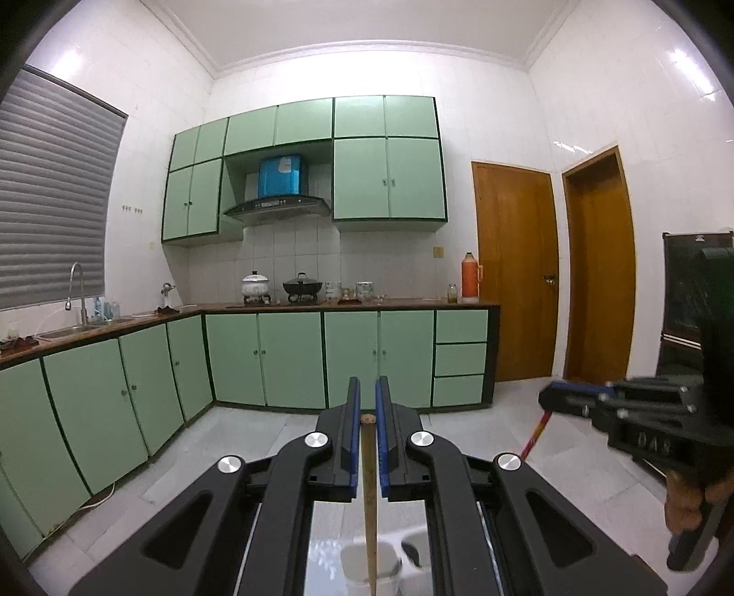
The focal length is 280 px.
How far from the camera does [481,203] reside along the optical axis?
2231 mm

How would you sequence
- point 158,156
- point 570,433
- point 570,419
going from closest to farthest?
point 570,433
point 570,419
point 158,156

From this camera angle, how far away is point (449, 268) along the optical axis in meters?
2.310

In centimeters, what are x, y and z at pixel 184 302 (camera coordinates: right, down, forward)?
(-176.5, -9.2, 230.6)

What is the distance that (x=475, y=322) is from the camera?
179.4 centimetres

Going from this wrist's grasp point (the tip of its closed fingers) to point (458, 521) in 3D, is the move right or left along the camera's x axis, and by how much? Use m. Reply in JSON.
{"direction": "right", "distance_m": 0.020}

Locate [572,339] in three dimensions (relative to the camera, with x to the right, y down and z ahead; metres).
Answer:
(1.992, 0.269, 2.205)

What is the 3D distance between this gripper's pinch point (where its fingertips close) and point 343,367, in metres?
1.782

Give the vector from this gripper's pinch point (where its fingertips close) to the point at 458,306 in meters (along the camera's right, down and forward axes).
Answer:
(0.597, -0.070, 1.654)

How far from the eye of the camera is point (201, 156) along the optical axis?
71.30 inches

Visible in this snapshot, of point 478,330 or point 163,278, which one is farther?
point 163,278

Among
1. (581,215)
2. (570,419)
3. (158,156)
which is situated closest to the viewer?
(570,419)

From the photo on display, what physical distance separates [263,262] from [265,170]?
31.70 inches

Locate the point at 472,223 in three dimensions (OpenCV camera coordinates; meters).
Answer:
(0.919, -0.769, 2.258)

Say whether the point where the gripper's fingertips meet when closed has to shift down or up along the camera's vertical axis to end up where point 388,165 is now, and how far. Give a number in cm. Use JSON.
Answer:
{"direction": "up", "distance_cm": 106.1}

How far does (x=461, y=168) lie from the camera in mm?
2196

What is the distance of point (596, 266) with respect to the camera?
193.3 cm

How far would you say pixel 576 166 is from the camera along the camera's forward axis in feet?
5.871

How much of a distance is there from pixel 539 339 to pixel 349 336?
187.2 centimetres

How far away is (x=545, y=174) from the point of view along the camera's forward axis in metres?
2.162

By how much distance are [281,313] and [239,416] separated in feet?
2.771

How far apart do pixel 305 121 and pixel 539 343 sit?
2.850 metres

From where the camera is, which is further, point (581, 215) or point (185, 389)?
point (581, 215)

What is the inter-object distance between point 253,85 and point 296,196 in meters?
1.817

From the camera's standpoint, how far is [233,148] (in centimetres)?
179.5

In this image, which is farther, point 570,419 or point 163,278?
point 163,278

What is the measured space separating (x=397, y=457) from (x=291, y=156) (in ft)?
7.699
